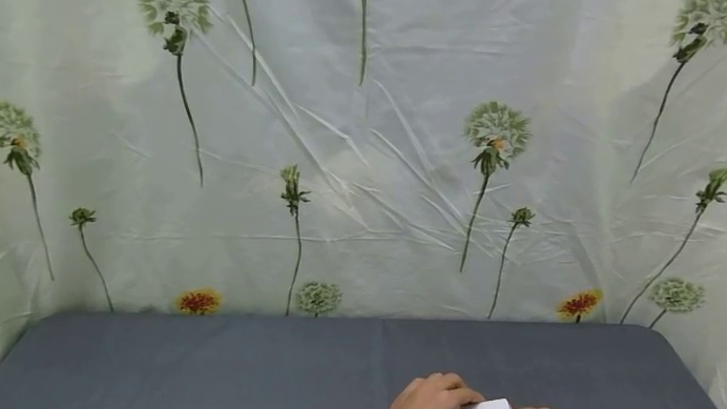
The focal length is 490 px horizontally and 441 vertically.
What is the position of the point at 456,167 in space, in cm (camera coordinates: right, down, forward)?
(12.6, -5.5, 67.3)

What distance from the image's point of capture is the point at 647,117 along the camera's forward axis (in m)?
0.67

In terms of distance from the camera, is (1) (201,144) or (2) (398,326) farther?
(2) (398,326)

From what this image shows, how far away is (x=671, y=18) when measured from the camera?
0.60 metres

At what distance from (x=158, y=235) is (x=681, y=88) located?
0.74m

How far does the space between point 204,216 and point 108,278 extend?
0.660ft

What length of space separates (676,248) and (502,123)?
38.6cm

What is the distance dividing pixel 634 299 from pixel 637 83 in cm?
42.4

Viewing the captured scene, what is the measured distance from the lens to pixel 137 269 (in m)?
0.75

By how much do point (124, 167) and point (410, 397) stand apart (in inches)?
19.31

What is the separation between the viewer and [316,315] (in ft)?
2.63

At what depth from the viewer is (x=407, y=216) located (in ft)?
2.33

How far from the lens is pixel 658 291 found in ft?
2.62

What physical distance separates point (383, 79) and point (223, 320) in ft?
1.54

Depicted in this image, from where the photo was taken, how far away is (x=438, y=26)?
59.0cm

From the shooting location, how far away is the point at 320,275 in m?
0.76

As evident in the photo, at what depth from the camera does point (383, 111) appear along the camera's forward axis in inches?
25.23

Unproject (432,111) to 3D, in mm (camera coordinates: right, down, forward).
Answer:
(88, -128, 638)

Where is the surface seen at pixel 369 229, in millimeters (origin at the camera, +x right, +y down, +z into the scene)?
(9, 41, 723)

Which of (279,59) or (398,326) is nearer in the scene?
(279,59)
